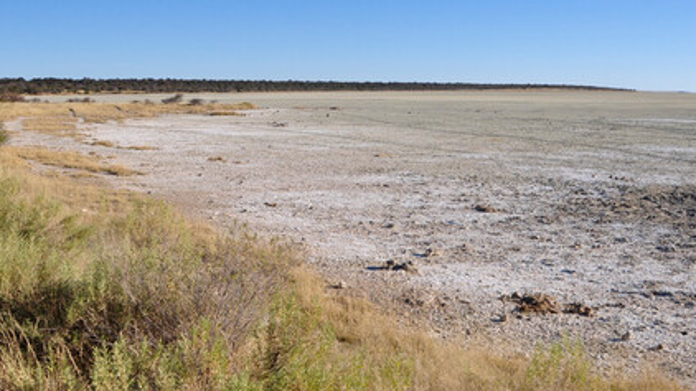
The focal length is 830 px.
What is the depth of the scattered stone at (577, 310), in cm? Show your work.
Endpoints: (564, 306), (595, 312)
Physical size ≈ 29.3 cm
Size in the image = √((595 − 564)² + (312 − 306)²) = 32 px
Depth = focal length × physical size / size in the image = 830 × 29.3 / 32 = 760.0 cm
